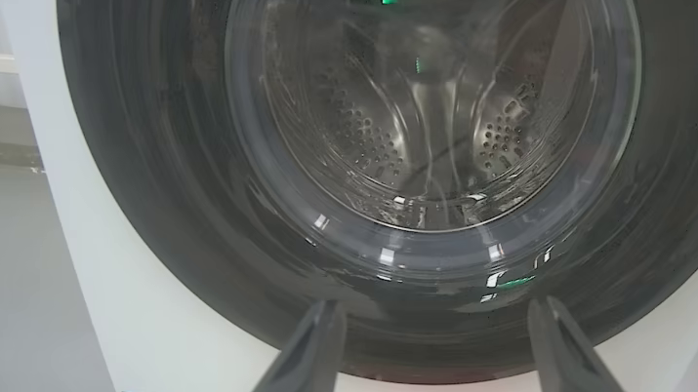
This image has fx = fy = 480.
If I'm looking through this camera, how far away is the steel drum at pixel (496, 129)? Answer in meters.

0.37m

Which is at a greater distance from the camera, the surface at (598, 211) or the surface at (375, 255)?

the surface at (375, 255)

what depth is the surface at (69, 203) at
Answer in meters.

0.42m

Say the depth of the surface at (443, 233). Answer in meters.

0.42m

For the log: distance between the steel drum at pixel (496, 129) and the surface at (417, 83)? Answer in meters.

0.07m

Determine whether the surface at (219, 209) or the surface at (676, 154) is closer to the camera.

the surface at (676, 154)

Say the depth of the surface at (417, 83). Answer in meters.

0.37m

